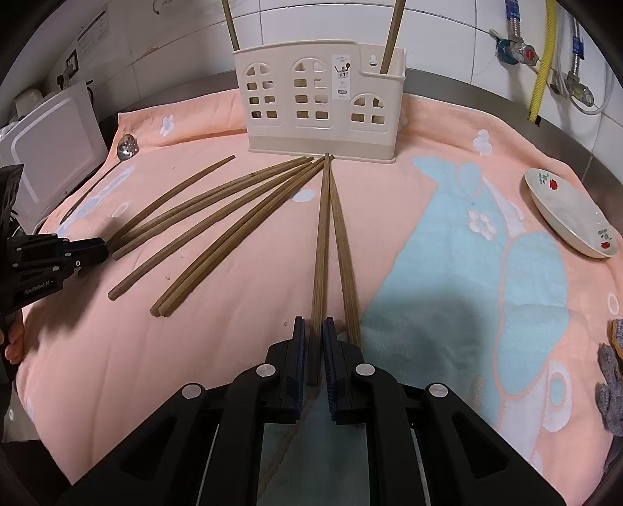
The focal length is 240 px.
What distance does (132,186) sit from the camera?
0.881ft

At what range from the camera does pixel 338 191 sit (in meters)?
0.215

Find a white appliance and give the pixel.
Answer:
(50, 155)

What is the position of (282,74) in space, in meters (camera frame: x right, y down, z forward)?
(-0.030, -0.203, 0.196)

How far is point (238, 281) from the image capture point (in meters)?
0.152

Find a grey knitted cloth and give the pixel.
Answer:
(611, 389)

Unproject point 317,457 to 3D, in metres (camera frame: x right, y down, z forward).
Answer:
(0.003, 0.089, 0.084)

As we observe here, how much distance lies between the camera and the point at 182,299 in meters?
0.143

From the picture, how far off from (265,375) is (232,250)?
0.382ft

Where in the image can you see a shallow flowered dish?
(568, 214)

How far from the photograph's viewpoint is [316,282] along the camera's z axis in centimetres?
14.8

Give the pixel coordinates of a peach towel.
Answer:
(241, 350)

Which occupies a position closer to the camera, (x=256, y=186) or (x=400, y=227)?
(x=400, y=227)

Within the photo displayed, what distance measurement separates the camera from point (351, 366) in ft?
0.265

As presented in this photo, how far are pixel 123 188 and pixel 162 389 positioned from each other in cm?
32.4

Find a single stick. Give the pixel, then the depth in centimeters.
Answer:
[210, 221], 19.1 centimeters

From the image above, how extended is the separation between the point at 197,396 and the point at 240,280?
0.319 feet

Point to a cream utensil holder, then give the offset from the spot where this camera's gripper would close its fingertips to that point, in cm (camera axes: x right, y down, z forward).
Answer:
(319,105), offset (0.8, -20.8, 8.8)

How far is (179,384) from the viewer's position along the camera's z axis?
10.7 cm

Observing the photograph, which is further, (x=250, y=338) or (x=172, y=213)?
(x=172, y=213)

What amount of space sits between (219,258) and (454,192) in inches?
9.37

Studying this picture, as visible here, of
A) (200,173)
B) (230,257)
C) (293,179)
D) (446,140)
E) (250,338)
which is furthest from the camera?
(446,140)

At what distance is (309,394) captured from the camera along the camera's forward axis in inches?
4.17
